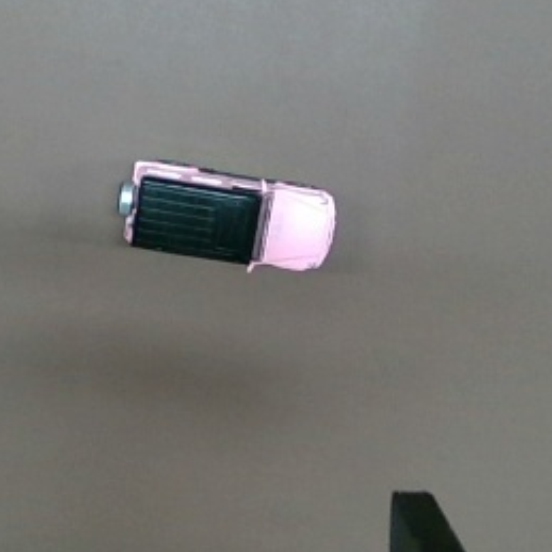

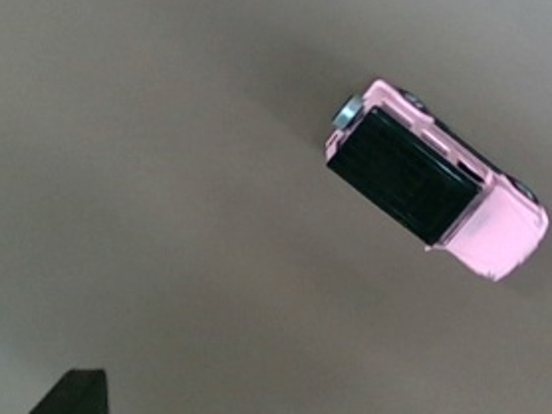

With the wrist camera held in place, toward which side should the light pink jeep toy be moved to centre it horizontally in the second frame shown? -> left
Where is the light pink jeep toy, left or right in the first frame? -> left
